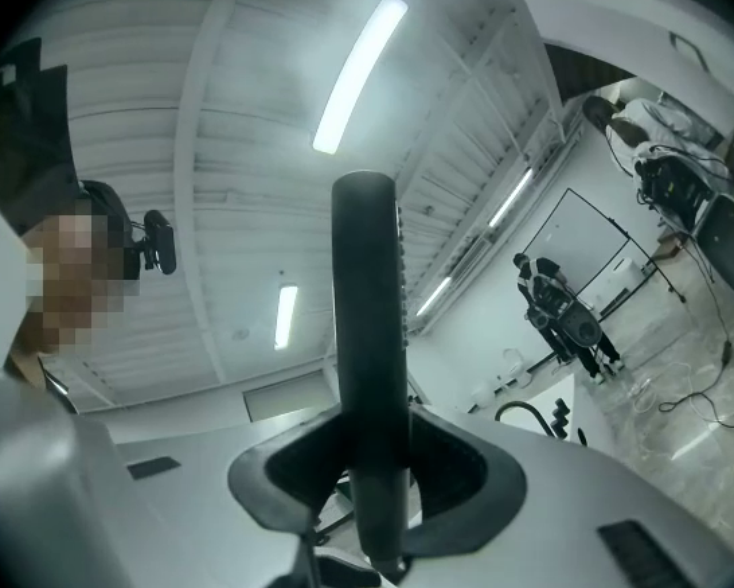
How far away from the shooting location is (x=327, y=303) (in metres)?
2.719

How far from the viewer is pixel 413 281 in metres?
3.548

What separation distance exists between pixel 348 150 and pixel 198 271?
1530 mm

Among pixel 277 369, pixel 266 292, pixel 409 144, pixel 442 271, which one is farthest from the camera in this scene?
pixel 442 271

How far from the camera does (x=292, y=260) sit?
1.939m

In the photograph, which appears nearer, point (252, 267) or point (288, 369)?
point (252, 267)

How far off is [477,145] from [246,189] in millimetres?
2466

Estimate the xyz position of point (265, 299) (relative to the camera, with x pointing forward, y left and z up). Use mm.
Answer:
(2089, 1096, -50)

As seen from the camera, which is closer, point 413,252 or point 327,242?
point 327,242

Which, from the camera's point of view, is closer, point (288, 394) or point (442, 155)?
point (442, 155)

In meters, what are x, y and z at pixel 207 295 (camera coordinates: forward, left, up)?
(1.660, 1.496, 0.004)

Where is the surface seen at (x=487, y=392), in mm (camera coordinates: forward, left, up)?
(3517, -2483, -2030)

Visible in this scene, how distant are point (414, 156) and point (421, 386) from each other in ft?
13.274

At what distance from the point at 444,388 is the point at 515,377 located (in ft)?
5.338

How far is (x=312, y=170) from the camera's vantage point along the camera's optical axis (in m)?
1.425

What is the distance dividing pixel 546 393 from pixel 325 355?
10.672ft

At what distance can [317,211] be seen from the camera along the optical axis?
1.720m

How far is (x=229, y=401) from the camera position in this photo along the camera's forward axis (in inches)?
98.44

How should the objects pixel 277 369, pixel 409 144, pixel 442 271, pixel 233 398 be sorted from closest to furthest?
pixel 409 144 < pixel 233 398 < pixel 277 369 < pixel 442 271

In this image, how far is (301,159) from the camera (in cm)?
132.5

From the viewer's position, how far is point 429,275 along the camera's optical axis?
11.411ft

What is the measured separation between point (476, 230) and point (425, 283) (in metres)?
1.366

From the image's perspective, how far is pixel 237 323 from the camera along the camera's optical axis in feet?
6.852
